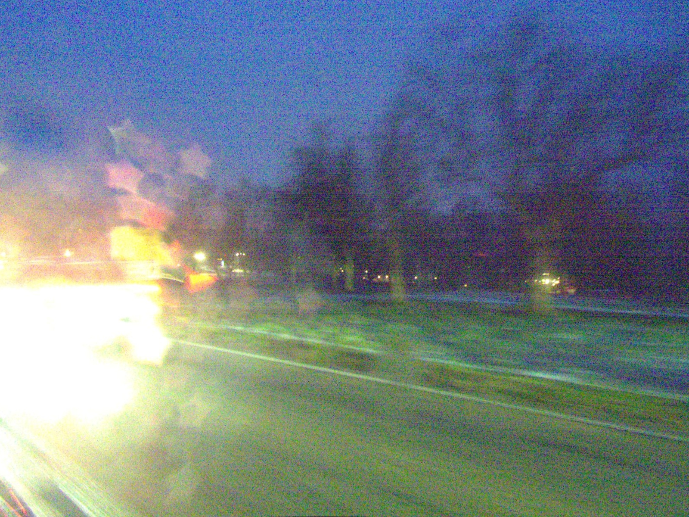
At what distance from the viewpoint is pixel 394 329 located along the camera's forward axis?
1027 centimetres

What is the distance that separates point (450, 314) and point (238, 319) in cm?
619

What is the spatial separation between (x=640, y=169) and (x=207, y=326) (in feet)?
38.2

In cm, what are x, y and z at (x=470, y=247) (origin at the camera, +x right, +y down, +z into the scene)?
(447, -37, 1546)

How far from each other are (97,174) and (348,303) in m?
9.71

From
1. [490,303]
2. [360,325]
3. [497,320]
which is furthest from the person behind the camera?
[490,303]

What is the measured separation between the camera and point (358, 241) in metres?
24.9

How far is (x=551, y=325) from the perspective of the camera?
10.7 meters

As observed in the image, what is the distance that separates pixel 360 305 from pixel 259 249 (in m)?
26.0

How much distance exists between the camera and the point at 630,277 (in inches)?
2324

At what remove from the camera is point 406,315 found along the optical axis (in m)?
13.3

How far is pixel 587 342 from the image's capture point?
805cm

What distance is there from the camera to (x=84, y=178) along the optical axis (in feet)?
43.7

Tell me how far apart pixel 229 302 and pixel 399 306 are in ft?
23.4

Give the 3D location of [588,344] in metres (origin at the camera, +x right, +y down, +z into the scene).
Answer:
(4.45, 1.53, 8.09)

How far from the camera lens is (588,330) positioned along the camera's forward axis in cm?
926

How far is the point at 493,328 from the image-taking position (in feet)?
33.7

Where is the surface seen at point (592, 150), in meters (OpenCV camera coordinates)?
(7.54, -3.19, 13.44)

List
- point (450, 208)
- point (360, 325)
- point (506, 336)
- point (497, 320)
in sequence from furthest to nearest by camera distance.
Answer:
point (450, 208) → point (497, 320) → point (360, 325) → point (506, 336)

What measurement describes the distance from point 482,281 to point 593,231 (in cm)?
6033

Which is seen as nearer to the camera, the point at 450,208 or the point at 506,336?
the point at 506,336

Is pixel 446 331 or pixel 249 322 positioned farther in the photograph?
pixel 249 322

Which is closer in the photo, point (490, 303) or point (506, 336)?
point (506, 336)
